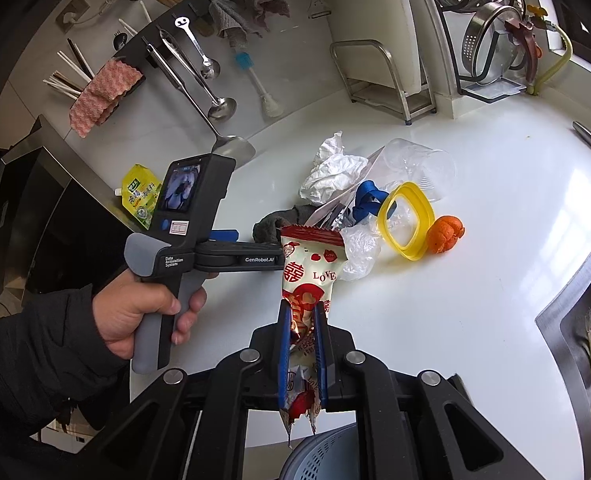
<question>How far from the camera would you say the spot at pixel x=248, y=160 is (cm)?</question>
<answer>55.3</answer>
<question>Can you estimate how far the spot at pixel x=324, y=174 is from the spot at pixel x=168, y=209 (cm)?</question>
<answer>20.6</answer>
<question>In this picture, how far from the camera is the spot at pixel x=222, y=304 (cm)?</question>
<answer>32.3</answer>
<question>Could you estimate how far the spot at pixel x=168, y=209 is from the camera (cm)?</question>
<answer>19.9</answer>
